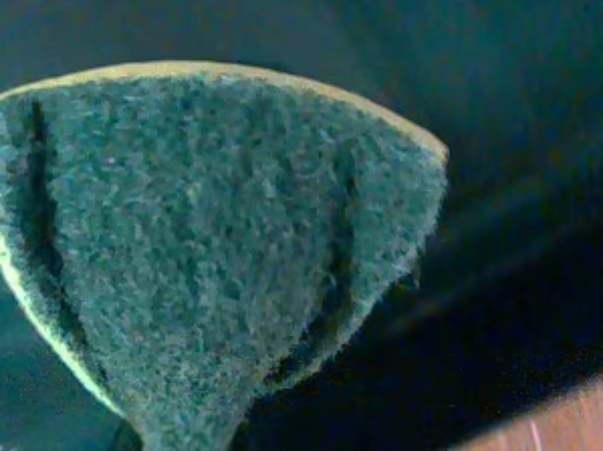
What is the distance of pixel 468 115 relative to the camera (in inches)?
5.43

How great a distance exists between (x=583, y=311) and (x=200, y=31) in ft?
0.319

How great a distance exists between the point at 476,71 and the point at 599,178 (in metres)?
0.033

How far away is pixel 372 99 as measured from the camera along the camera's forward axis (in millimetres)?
135

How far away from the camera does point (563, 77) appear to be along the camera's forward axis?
139 mm

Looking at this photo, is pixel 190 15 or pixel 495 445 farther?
pixel 495 445

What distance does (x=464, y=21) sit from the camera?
135 mm

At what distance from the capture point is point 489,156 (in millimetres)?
139

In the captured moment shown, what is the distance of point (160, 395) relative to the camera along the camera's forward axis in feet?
0.255

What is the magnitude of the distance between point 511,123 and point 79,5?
90 mm

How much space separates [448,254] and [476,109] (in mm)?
30

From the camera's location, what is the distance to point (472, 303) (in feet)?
0.470

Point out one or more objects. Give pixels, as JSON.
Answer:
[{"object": "green sponge", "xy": [200, 250]}]

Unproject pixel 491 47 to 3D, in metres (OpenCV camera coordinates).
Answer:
(0.037, -0.036, 0.136)

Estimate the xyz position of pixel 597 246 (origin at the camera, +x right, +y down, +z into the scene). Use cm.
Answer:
(5.9, 0.4, 14.4)

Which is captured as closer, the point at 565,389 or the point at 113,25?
the point at 113,25

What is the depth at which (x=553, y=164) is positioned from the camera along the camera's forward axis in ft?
0.463
